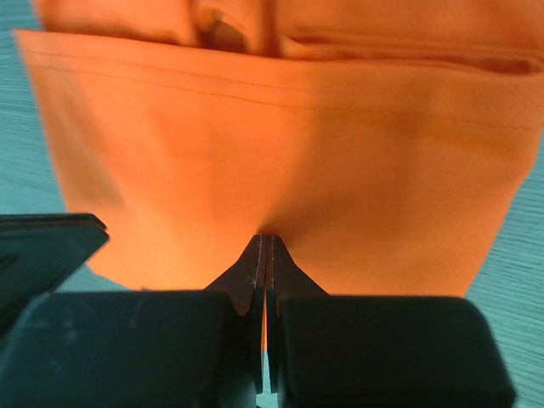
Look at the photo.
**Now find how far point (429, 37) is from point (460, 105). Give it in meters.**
About 0.024 meters apart.

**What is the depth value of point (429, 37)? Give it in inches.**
About 4.1 inches from the camera.

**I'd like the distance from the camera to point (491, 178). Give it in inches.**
Its depth is about 4.3 inches.

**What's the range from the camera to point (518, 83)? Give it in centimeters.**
Depth: 9.5 centimeters.

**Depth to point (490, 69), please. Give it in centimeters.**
Maybe 10.0 centimeters.

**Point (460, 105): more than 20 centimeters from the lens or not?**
no

